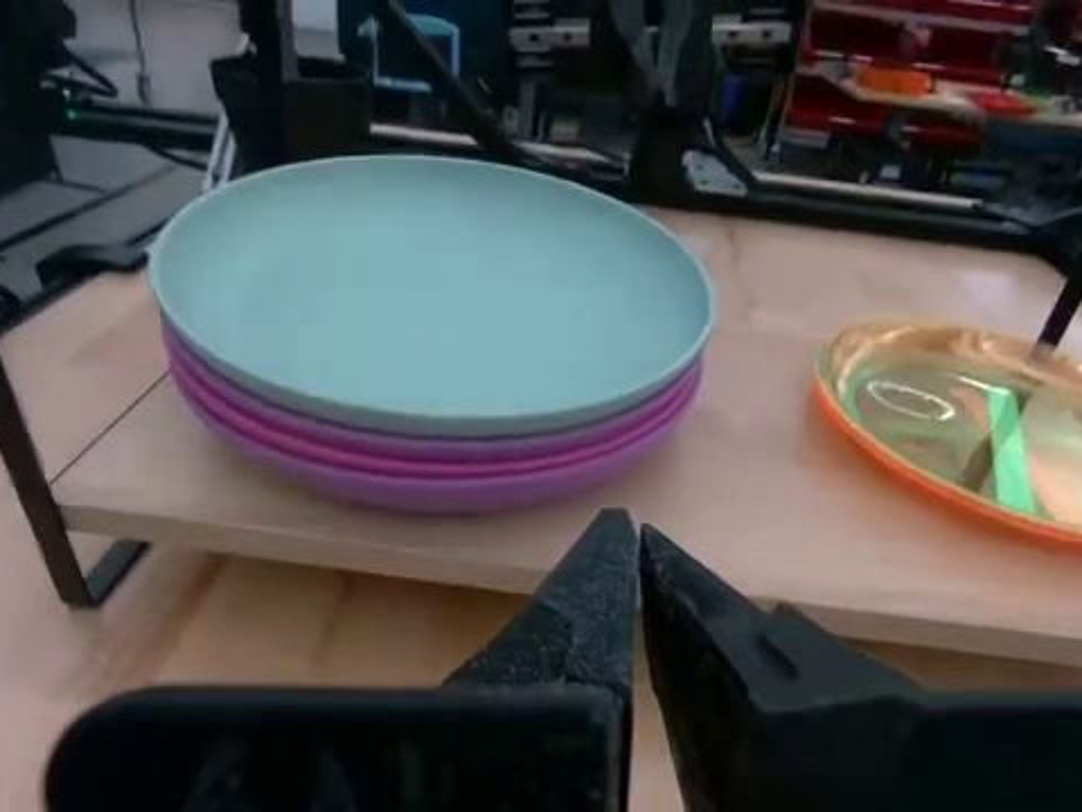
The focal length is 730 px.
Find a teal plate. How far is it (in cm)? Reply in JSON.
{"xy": [438, 296], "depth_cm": 29.4}
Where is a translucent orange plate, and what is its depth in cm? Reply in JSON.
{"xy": [1033, 440], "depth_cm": 29.5}
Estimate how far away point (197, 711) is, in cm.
3.6
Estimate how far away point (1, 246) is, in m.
2.483
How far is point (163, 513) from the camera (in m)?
0.216
